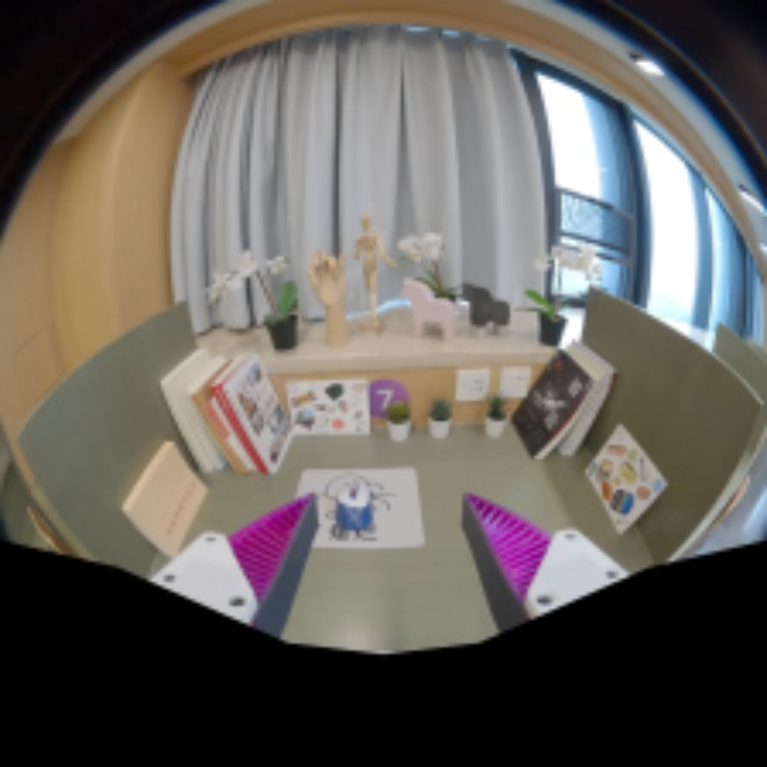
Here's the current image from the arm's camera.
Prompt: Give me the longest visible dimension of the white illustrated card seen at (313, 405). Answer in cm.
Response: 20.9 cm.

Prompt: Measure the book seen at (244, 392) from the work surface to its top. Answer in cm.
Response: 23.8 cm.

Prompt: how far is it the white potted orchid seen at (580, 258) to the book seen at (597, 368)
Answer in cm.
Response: 25.9 cm.

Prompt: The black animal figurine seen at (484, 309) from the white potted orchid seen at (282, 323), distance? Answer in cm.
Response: 51.3 cm.

